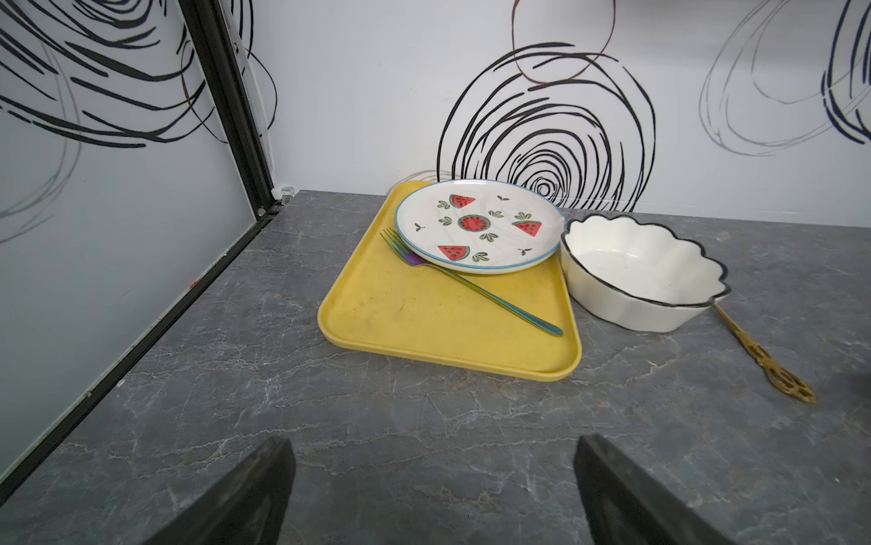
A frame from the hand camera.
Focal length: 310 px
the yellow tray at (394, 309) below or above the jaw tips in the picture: Above.
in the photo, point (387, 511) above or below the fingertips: Below.
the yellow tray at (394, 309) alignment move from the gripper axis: Left: 4 centimetres, down: 7 centimetres.
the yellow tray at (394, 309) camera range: 29 centimetres.
